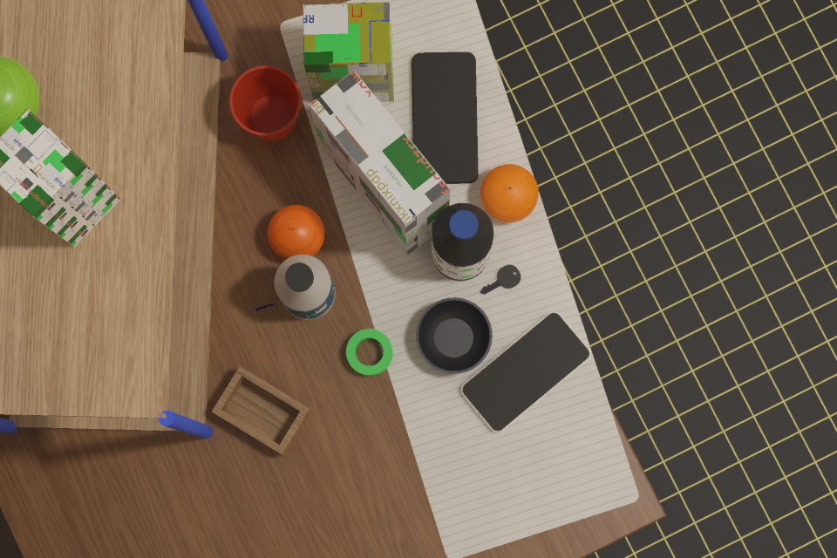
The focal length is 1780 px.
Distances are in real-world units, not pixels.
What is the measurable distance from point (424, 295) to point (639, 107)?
773 mm

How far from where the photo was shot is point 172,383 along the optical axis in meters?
2.020

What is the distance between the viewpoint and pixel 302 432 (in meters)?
2.022

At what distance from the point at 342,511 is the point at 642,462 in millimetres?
734

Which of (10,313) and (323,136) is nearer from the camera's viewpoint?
(10,313)

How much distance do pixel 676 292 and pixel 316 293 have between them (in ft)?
2.887

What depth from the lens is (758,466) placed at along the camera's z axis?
2.614 metres

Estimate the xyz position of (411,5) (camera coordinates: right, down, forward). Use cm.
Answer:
(-0.8, -32.1, 208.5)

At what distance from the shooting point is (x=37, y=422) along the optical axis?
2.016m

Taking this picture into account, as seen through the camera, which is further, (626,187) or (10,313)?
(626,187)

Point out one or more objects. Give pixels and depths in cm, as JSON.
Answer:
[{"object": "box", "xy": [349, 46], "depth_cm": 189.2}]

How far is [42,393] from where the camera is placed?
1.722 meters

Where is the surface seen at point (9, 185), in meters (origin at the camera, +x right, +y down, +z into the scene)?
(-0.359, -0.082, 1.558)

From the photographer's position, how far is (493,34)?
8.859 ft

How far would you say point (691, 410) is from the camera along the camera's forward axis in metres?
2.625

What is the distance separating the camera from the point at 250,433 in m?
1.988

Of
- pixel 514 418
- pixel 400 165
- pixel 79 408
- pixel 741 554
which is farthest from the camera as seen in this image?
pixel 741 554

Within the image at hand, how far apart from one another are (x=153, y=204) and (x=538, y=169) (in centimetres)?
103.1
